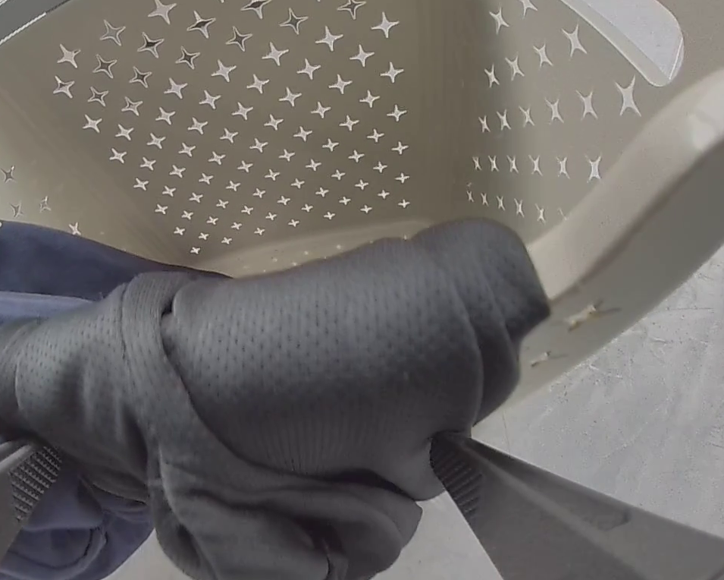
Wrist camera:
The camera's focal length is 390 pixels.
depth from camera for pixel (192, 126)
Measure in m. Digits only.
0.284
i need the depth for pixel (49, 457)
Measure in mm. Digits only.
71
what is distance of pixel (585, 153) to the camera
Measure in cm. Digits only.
17.8
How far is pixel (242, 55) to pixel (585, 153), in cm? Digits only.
22.3
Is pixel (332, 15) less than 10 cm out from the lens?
no
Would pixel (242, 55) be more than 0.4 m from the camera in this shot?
no
